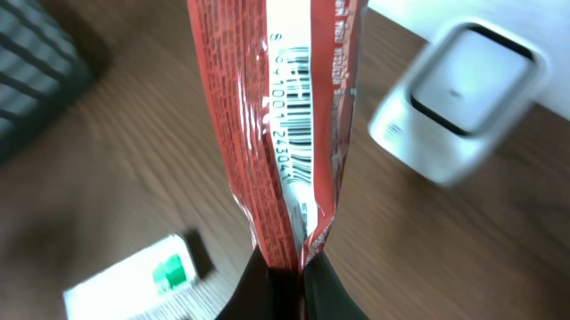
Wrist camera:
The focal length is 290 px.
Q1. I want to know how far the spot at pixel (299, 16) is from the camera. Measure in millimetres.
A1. 62 mm, roughly.

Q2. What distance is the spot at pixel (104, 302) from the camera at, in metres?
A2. Looks like 0.278 m.

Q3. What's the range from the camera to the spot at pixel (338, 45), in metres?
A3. About 0.064 m.

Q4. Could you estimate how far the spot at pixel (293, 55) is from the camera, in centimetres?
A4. Close to 6.4 cm.

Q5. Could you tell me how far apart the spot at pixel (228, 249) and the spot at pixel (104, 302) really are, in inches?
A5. 5.0 in or so.

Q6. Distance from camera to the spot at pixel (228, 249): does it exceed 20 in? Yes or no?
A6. No.

